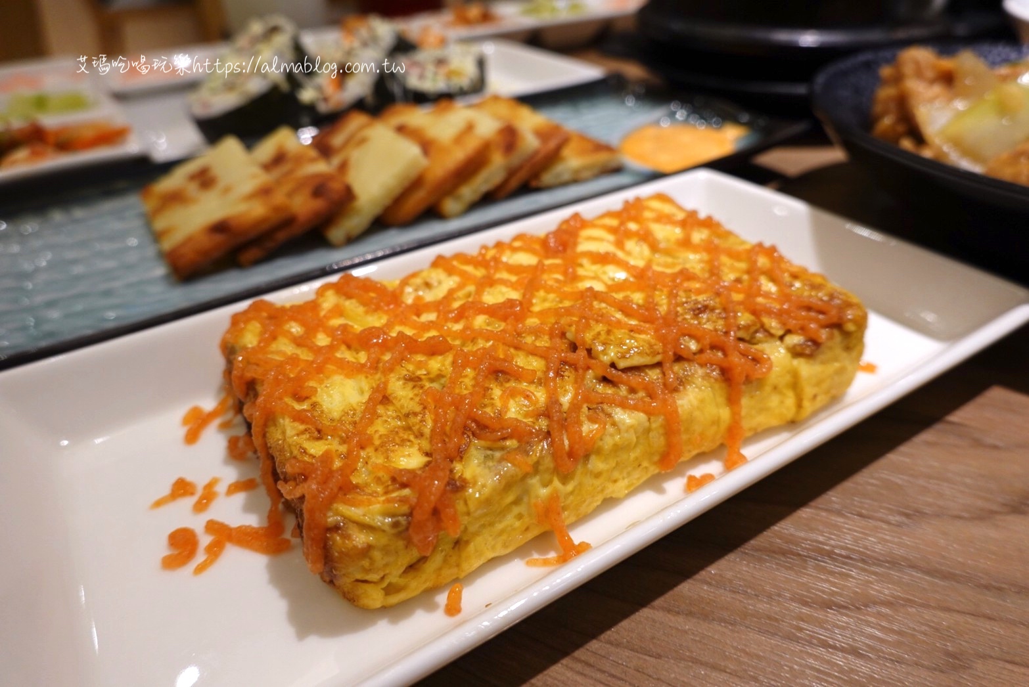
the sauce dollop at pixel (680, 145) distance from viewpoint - 0.296 m
